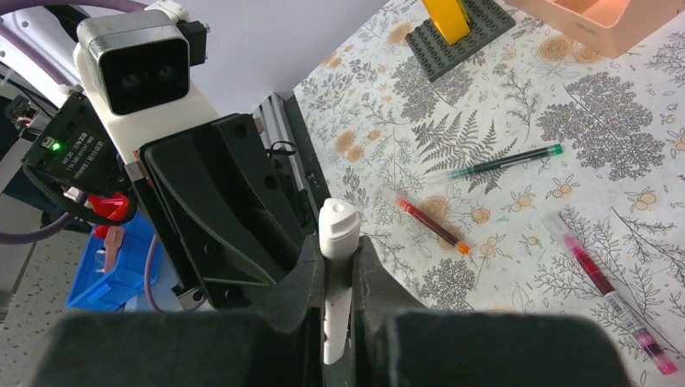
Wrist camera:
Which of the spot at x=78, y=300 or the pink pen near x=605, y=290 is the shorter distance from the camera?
pink pen near x=605, y=290
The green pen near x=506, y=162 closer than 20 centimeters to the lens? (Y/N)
N
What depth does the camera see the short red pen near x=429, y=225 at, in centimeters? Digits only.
40.7
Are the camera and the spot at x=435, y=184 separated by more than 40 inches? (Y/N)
N
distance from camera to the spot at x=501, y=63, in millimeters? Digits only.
464
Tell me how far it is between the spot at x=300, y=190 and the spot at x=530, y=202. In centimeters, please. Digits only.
34.5
